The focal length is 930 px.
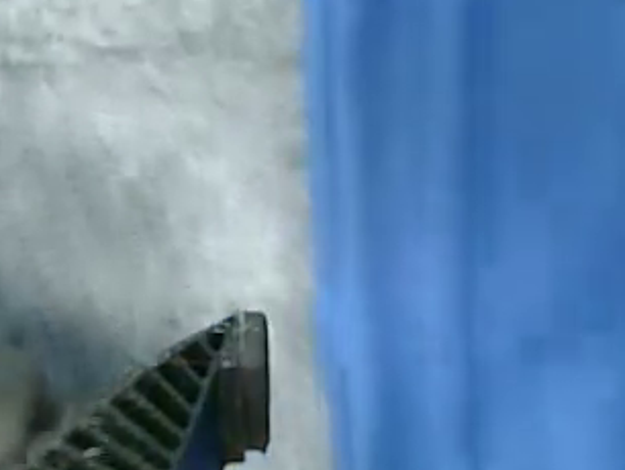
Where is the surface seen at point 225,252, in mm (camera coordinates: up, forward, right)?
(-3, 142, -13)

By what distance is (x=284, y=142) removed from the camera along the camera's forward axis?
13.4 centimetres

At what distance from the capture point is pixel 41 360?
151 millimetres

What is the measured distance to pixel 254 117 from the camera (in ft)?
0.433

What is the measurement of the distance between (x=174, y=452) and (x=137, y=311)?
51mm

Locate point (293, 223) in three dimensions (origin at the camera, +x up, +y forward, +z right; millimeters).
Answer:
(2, 140, -3)

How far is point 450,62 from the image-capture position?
0.419 ft

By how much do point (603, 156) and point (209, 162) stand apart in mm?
57

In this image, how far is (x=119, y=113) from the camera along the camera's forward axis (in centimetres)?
13.1

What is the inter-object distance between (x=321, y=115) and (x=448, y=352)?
0.146ft

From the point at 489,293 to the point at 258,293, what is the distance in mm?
36

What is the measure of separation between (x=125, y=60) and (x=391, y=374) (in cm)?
6.5

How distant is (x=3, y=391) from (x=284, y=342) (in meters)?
0.047

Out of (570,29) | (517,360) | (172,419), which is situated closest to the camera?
(172,419)

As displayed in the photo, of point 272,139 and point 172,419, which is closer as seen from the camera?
point 172,419

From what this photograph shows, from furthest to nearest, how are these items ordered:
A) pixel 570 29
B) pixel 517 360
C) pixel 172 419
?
pixel 517 360 > pixel 570 29 > pixel 172 419

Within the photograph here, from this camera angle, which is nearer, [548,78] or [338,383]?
[548,78]

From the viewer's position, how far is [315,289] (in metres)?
0.145

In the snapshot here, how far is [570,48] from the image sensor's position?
12.7 cm

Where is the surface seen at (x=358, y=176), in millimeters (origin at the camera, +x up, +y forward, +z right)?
(9, 136, 7)

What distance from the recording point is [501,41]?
126 millimetres

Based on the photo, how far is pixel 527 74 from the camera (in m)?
0.128

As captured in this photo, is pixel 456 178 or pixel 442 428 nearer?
pixel 456 178
